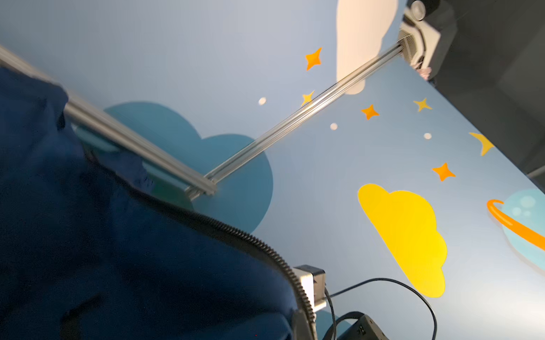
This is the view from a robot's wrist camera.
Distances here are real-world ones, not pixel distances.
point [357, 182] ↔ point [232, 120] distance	43.6 centimetres.
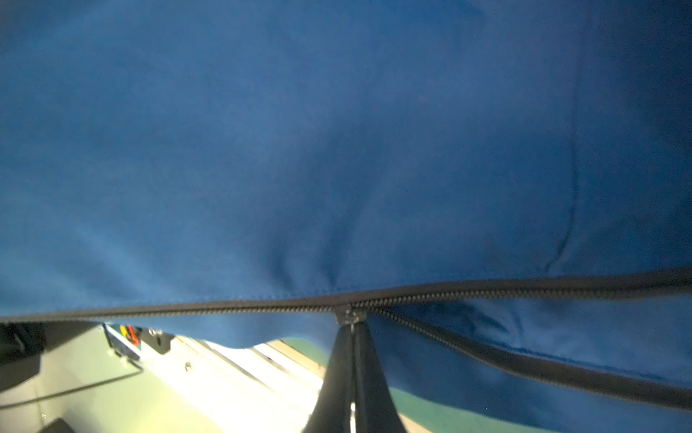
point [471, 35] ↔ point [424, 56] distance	1.5 centimetres.
